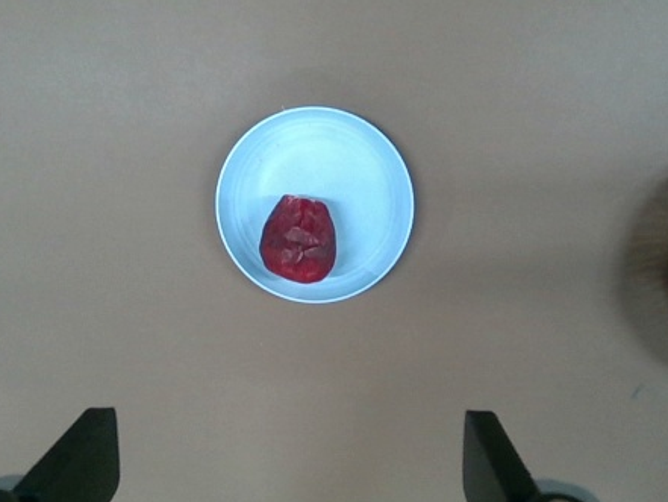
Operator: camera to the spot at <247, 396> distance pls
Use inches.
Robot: Roughly 26.2 inches.
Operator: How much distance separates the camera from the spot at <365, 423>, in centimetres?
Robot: It's about 66.9 centimetres away.
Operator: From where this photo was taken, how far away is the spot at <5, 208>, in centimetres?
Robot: It's roughly 62.2 centimetres from the lens.
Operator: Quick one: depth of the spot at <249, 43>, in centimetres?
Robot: Roughly 57.8 centimetres.
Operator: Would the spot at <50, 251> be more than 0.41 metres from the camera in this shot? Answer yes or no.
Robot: Yes
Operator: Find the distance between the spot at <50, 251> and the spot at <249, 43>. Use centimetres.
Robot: It's about 30.9 centimetres.
